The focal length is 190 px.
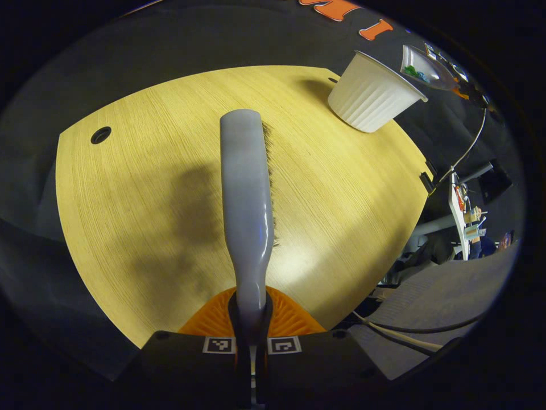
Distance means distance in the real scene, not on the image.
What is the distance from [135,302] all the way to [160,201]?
0.703ft

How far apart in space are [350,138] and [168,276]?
568 mm

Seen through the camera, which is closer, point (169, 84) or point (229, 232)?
point (229, 232)

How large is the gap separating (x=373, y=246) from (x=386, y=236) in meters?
0.063

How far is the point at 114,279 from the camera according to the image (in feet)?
0.641

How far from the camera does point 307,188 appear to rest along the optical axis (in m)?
0.351

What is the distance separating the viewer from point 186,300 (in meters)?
0.231

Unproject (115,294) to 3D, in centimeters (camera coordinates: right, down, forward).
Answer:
(-27.0, 18.1, 18.6)

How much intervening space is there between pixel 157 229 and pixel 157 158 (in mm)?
156

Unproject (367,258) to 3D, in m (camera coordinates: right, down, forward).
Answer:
(0.214, 0.131, 0.345)

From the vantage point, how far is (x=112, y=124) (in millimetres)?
269

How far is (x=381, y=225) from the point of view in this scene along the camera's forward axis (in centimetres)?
38.5

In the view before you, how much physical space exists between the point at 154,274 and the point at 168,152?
0.843ft

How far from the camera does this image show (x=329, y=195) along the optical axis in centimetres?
36.0

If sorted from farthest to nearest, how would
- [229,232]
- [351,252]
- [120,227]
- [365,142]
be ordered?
[365,142] > [351,252] > [120,227] > [229,232]

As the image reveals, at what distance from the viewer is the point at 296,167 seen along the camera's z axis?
36.0 cm

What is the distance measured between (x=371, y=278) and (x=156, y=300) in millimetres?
439

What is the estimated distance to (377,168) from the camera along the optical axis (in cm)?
44.8

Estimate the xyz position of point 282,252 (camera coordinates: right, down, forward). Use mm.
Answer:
(17, 92, 297)

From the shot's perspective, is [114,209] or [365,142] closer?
[114,209]

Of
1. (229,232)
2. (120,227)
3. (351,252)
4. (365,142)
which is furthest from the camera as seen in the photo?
(365,142)

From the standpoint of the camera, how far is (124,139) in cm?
27.1

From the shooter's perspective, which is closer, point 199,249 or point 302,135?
point 199,249
